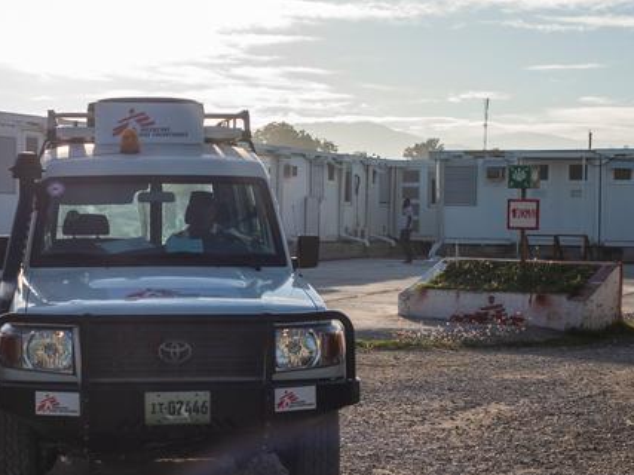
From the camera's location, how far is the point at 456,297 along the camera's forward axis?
61.2ft

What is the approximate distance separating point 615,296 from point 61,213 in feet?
39.8

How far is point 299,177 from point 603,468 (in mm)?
29261

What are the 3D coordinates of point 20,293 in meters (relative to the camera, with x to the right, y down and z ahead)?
(-1.62, 0.30, 6.93)

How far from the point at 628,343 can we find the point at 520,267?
281 cm

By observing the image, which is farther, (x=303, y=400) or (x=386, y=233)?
(x=386, y=233)

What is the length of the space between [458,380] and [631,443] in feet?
10.9

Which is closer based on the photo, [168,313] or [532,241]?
[168,313]

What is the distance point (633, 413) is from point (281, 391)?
530 centimetres

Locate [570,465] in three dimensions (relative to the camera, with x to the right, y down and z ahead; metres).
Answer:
(1.66, 1.50, 8.64)

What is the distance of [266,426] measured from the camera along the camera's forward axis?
6.37 m

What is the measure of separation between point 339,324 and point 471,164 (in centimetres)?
3367

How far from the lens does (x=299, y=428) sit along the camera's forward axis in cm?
657

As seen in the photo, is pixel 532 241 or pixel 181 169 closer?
pixel 181 169

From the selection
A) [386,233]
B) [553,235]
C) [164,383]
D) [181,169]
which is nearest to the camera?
[164,383]

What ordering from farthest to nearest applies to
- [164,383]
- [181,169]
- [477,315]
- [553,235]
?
[553,235]
[477,315]
[181,169]
[164,383]

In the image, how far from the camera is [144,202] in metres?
7.79

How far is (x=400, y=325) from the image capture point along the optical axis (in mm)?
17759

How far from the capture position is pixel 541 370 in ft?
44.9

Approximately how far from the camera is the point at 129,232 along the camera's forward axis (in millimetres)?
7702

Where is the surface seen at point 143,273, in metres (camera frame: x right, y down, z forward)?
(-0.98, 0.21, 7.24)

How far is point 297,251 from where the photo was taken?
26.7ft

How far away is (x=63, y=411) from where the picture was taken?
20.3ft
